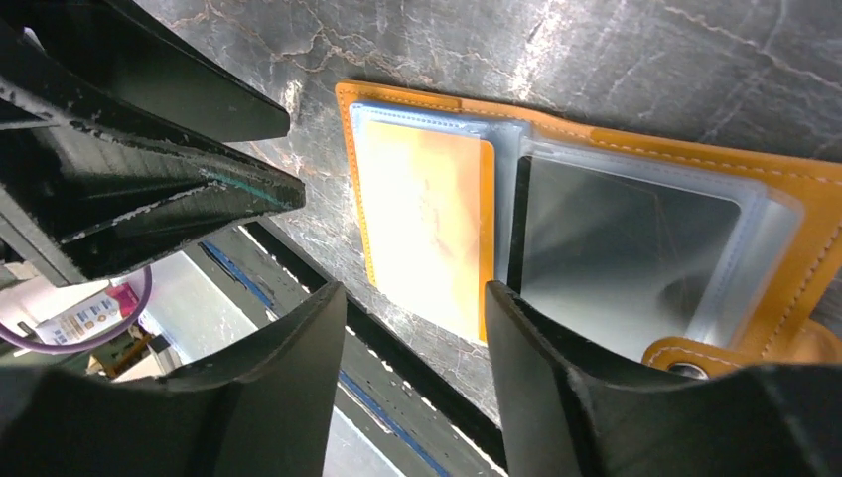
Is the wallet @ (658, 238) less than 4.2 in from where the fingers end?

yep

